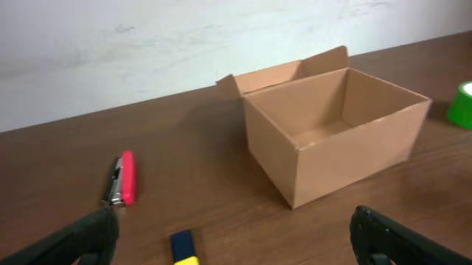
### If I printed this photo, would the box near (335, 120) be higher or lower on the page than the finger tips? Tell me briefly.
The box near (335, 120) is higher in the photo.

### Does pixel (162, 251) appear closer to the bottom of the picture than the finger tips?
Yes.

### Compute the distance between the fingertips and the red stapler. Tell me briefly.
Around 29.3 cm to the red stapler.

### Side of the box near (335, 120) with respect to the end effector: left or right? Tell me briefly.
The answer is right.

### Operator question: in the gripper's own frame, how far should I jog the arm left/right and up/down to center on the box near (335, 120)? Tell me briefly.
Move 18.1 cm to the right and 10.0 cm down.

